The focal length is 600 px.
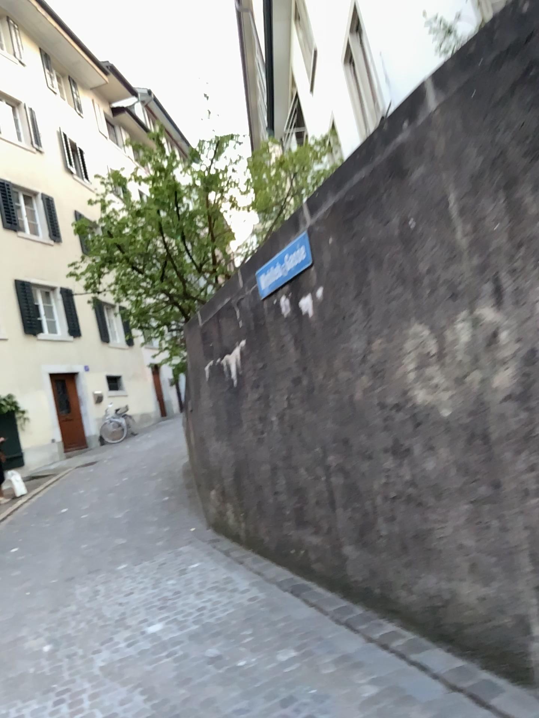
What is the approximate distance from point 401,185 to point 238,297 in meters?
2.18

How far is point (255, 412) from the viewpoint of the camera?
4621 millimetres

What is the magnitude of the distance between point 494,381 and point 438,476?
1.87 ft

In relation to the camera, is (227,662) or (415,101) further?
(227,662)

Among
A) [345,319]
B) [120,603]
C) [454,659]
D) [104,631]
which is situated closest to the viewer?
[454,659]

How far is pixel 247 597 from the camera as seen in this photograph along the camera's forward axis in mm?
3941

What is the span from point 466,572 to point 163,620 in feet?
7.30

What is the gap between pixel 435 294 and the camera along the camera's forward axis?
2.59 meters

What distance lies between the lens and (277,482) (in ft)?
14.1

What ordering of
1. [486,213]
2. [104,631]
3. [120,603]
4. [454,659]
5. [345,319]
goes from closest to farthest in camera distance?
1. [486,213]
2. [454,659]
3. [345,319]
4. [104,631]
5. [120,603]

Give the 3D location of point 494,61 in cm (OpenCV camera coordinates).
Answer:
(82, -105, 218)

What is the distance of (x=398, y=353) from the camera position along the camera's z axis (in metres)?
2.87

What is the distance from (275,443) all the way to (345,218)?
1796 millimetres

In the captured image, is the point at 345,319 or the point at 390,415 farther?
the point at 345,319

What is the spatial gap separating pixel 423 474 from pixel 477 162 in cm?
136

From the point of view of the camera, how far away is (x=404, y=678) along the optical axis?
256 cm

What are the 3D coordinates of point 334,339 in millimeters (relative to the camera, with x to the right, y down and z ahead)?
(376, -68, 3436)

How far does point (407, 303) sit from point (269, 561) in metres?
2.62

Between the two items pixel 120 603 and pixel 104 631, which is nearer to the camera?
pixel 104 631

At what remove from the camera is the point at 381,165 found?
9.43ft

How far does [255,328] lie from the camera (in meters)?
4.57

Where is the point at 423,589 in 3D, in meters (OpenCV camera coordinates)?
(0.72, 1.11, 2.80)

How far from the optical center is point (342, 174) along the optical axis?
3.20 meters
